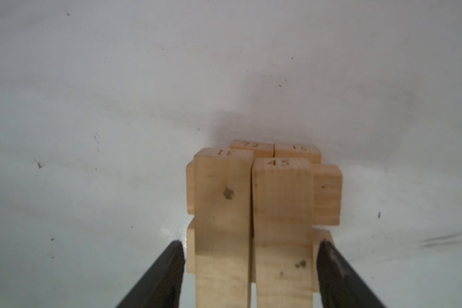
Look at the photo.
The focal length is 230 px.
<question>For the tool to point directly at the wood blocks seen at (283,206), does it move up or down in the camera picture?</question>
<answer>Move up in the image.</answer>
<question>Can you tell how far the wood blocks seen at (283,206) is from the camera? A rough figure will do.</question>
<answer>9 cm, roughly.</answer>
